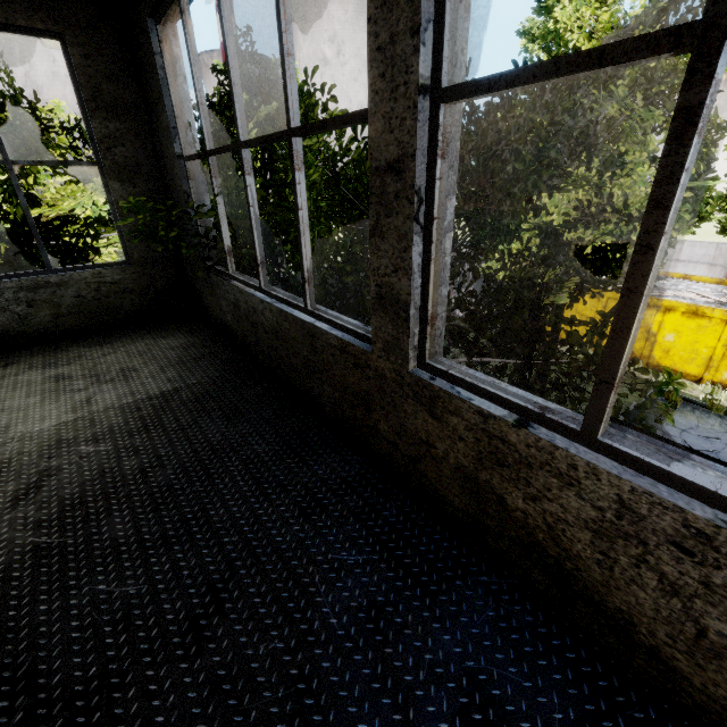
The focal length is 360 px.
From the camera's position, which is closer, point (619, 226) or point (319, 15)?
point (619, 226)

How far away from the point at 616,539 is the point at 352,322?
2.10 m

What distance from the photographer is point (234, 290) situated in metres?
4.18

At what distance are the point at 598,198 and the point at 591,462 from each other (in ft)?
24.2

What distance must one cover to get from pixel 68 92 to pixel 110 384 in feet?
230

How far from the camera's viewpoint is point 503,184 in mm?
4914

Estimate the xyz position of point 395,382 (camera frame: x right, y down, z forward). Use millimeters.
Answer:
(201, 116, 2258)

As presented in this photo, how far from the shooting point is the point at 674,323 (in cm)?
1240

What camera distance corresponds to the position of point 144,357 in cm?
461

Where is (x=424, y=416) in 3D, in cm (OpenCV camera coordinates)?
(36, 31, 213)

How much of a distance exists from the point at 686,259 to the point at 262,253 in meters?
21.4

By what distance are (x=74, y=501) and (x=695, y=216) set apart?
33.5 metres

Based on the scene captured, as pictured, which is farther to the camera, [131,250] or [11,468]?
[131,250]

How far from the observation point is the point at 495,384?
1838 millimetres

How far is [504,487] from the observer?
5.91 ft

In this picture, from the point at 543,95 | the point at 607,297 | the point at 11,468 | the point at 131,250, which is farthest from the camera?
the point at 607,297

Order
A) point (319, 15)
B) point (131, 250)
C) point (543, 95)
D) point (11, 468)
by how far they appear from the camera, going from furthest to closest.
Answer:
point (319, 15) → point (131, 250) → point (543, 95) → point (11, 468)

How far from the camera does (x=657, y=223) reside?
1105 mm

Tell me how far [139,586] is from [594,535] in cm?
225

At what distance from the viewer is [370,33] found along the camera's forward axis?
5.42ft

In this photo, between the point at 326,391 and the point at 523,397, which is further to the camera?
the point at 326,391

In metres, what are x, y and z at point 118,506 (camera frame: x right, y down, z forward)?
(-1.65, 0.96, 2.45)

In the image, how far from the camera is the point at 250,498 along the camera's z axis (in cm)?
248
